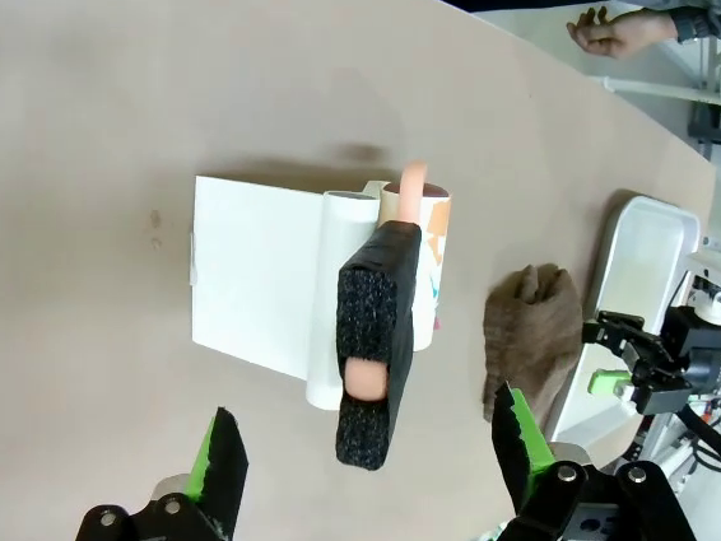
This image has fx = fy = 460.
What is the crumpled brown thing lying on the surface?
It looks like a bunched-up brown cloth or towel.
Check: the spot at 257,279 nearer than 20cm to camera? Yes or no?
no
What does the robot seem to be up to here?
It seems to be handling items on a table, perhaps about to pick up the black object with the peach-colored handle, though the exact task isn't clear.
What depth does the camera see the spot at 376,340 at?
15.0cm
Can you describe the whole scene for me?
A camera looks down on a beige table where a white sheet and rolled material lie beneath a black, rough-ended object with a peach-colored part. A brown cloth and a white tray sit to the right, near another robot gripper, and two black and green gripper fingers reach in from the bottom. A person's hand is visible in the top right corner.
